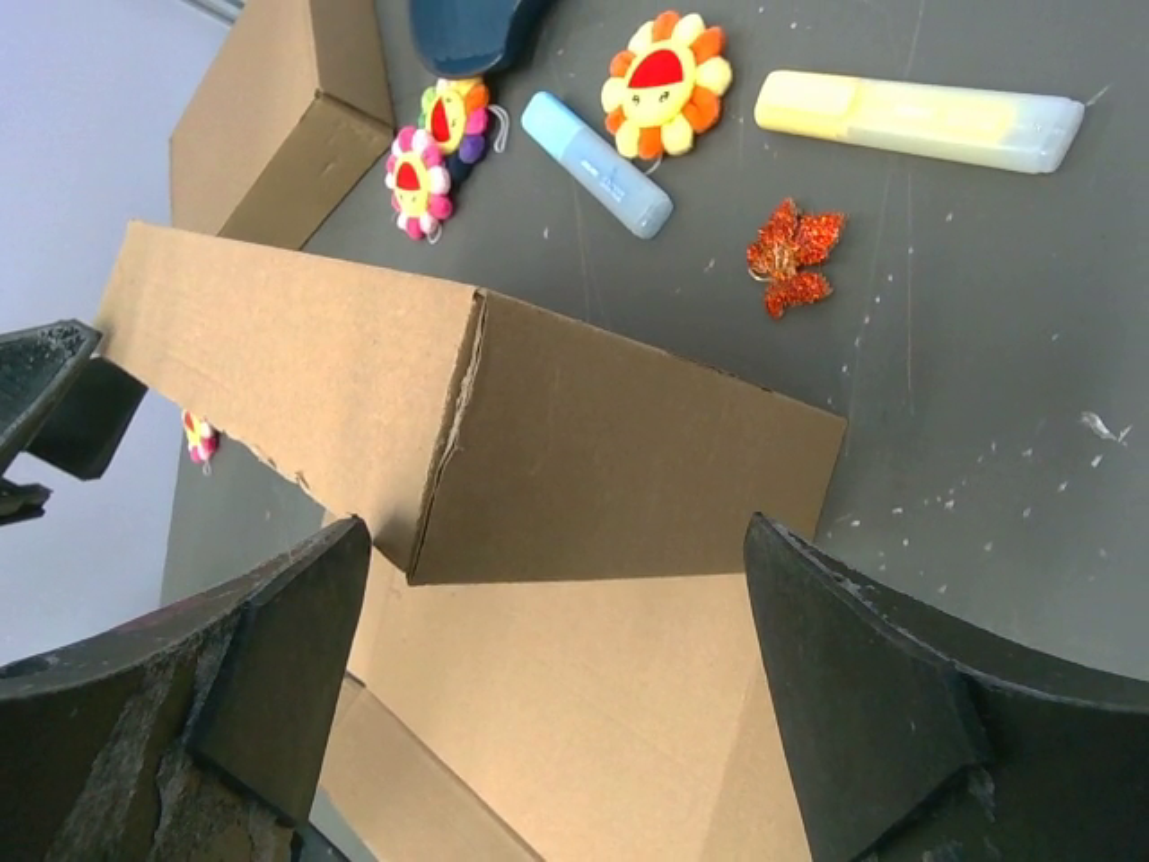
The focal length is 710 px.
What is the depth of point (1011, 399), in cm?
22.9
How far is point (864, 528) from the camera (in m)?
0.257
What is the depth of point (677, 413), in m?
0.187
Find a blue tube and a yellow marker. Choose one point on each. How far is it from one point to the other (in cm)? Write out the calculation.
Blue tube: at (596, 166), depth ≈ 34.7 cm
Yellow marker: at (921, 121), depth ≈ 24.6 cm
Offset in the image plane ≈ 11.4 cm
Depth offset = 34.7 - 24.6 = 10.1 cm
Distance = sqrt(offset in the image plane^2 + depth offset^2) = sqrt(11.4^2 + 10.1^2) = 15.2 cm
